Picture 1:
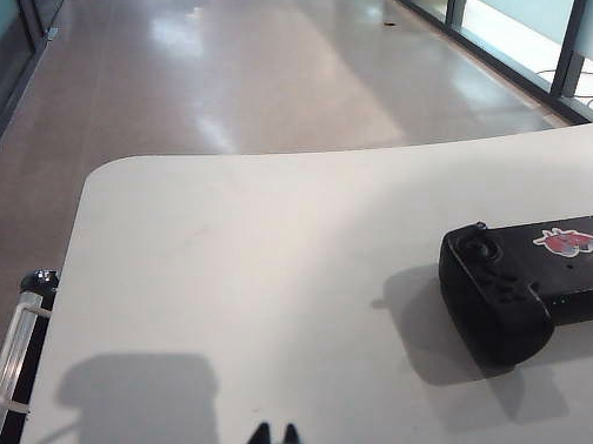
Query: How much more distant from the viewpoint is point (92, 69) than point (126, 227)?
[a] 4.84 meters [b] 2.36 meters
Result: b
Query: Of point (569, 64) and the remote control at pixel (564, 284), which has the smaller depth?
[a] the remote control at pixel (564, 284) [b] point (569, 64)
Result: a
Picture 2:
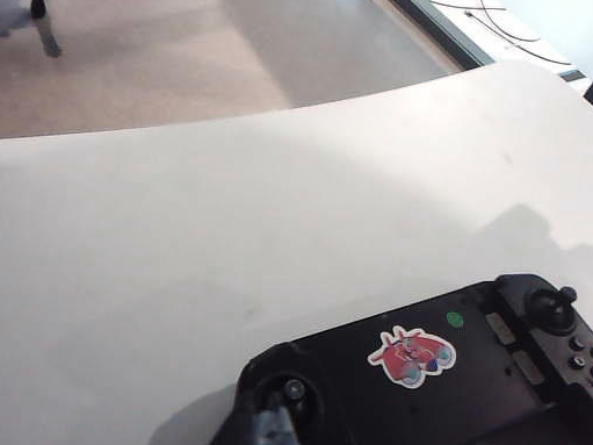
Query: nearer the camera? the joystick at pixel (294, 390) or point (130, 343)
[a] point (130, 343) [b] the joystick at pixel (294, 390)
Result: b
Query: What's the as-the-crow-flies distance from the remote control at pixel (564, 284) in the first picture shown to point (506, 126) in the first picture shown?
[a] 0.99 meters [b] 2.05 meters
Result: b
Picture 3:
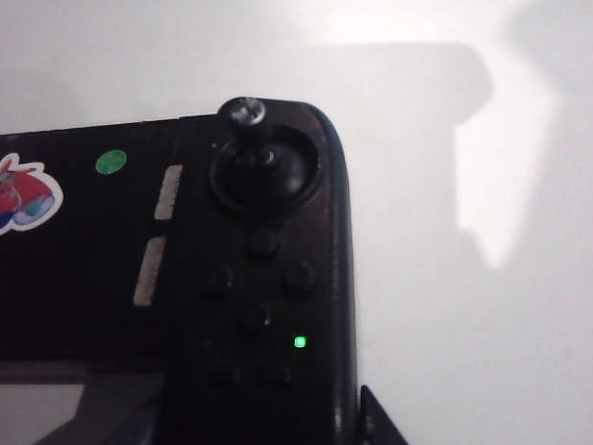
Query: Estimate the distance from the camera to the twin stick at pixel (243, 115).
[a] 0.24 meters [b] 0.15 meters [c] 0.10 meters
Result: c
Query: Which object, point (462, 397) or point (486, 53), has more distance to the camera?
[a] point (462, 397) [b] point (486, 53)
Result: b
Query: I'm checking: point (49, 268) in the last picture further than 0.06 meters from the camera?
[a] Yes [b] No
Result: a
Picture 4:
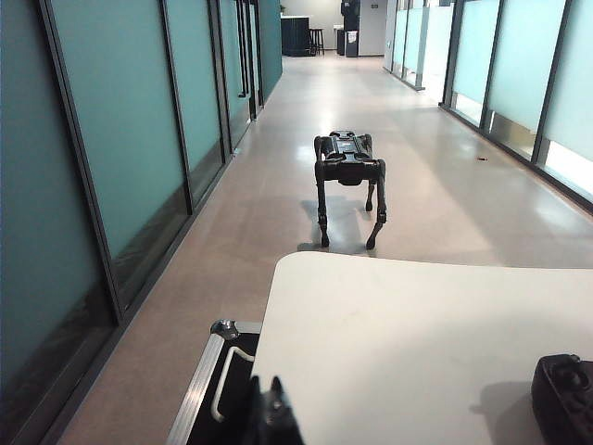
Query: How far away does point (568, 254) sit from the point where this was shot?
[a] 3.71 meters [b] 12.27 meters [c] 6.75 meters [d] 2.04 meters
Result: d
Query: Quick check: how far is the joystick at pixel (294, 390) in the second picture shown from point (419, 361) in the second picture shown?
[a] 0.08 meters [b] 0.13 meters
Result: a
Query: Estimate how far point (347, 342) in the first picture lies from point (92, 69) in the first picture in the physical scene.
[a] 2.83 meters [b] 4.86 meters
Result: a
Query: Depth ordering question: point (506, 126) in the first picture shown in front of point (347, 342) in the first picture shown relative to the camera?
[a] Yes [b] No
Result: b
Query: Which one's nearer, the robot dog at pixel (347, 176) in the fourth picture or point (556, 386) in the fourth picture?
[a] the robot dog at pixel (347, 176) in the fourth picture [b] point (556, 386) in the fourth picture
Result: b
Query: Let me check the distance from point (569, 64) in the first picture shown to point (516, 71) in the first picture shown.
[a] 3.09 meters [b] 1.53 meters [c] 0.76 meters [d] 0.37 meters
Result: d
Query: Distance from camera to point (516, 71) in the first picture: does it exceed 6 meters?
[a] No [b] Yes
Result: a
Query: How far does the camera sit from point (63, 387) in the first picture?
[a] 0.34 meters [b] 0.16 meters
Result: a
